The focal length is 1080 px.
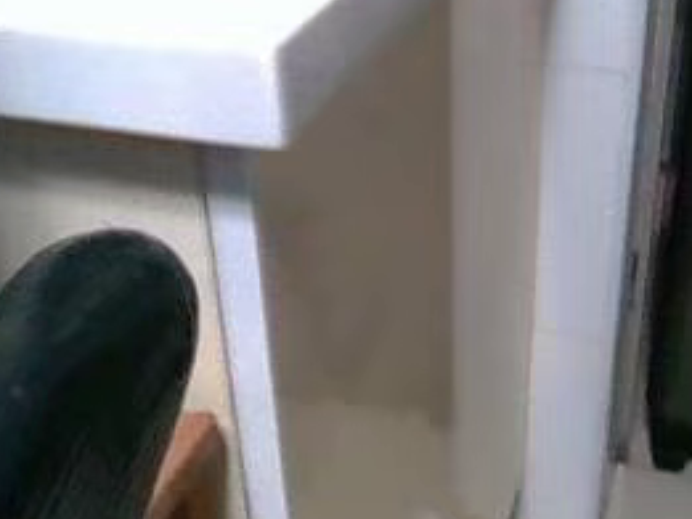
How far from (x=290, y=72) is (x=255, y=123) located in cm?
1.9

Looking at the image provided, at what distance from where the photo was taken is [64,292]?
0.087 metres

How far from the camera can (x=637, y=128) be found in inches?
34.47

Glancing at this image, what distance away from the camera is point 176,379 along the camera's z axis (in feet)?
0.321

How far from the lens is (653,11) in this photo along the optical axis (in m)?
0.837

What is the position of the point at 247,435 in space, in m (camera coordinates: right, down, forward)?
(-0.038, 0.069, 0.437)

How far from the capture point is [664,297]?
3.713ft

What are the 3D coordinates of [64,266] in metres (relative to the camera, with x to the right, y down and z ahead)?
(-0.023, 0.000, 0.093)

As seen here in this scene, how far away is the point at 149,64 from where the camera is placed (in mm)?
335

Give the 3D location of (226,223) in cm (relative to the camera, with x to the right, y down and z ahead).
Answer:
(-4.1, -1.3, 38.0)

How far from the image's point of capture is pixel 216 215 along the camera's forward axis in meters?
0.380

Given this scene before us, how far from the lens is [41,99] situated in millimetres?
354

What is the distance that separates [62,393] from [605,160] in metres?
0.852

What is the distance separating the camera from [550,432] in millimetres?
1058

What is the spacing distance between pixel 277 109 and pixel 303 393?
159mm

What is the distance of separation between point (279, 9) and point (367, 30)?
0.049m

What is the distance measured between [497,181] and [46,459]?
2.334 feet

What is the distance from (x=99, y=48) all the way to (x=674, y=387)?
984 millimetres
